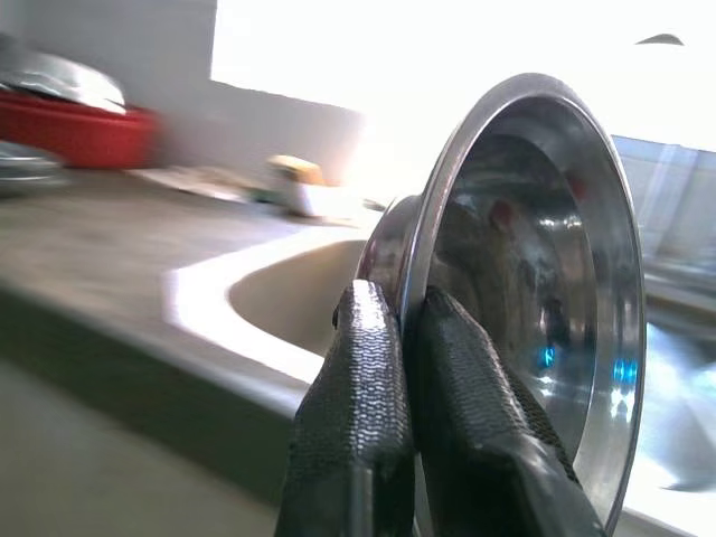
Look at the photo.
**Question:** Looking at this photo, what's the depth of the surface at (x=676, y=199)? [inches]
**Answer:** 23.6 inches

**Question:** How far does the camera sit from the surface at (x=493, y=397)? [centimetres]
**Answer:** 6.2 centimetres

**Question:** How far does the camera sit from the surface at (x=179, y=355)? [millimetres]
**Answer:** 302 millimetres

